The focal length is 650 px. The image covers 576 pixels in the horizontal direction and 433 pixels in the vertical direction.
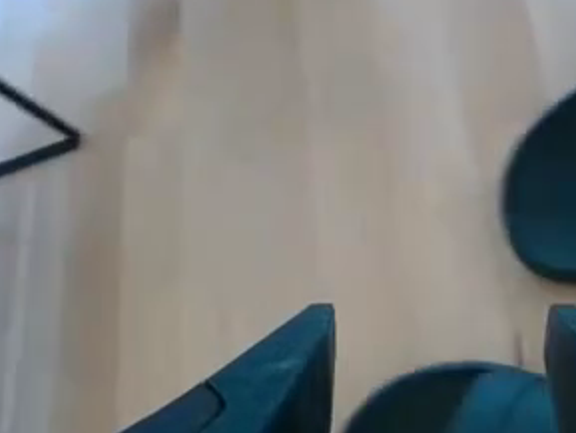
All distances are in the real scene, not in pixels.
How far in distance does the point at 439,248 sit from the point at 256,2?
0.769 ft

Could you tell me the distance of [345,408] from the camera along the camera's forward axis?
1.082 feet

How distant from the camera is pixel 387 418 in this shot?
29.1 cm

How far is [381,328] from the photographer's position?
0.336 m

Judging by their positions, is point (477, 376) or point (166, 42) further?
point (166, 42)

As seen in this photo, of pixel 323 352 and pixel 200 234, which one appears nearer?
pixel 323 352

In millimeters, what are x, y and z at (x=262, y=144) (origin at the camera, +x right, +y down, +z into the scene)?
(-15, -45, 417)

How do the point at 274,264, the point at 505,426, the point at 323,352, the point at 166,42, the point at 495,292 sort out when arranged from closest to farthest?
1. the point at 323,352
2. the point at 505,426
3. the point at 495,292
4. the point at 274,264
5. the point at 166,42

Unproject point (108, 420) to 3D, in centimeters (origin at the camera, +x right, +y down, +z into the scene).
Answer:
(-10.5, 12.1, 39.6)

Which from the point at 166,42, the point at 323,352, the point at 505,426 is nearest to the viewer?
the point at 323,352

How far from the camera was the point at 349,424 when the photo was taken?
29.9 cm

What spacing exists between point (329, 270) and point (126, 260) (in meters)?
0.146

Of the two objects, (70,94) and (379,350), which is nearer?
(379,350)

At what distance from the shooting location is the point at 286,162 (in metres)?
0.403

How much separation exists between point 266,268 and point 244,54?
15.8cm

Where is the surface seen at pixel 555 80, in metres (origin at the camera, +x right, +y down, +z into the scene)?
(0.145, -0.074, 0.337)

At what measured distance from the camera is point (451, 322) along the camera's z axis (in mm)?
319

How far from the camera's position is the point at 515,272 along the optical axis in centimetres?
31.2

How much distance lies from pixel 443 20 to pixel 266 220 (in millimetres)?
162

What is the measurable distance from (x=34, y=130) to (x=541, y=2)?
1.260ft

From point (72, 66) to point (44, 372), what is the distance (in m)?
0.241

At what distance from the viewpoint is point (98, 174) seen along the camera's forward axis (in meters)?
0.476

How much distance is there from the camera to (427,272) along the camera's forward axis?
1.098 ft
